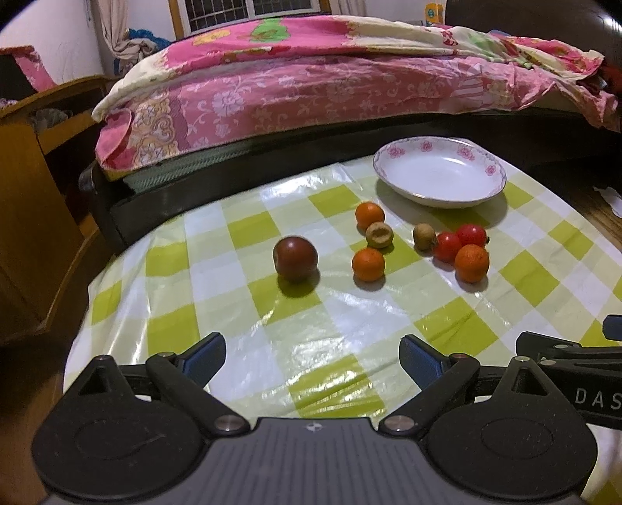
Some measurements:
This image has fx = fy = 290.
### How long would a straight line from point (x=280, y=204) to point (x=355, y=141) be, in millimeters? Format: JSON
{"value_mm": 161}

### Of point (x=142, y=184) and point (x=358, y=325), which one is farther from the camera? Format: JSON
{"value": "point (x=142, y=184)"}

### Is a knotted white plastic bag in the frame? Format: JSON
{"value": false}

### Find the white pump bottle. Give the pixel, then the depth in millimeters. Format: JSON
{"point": null, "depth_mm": null}

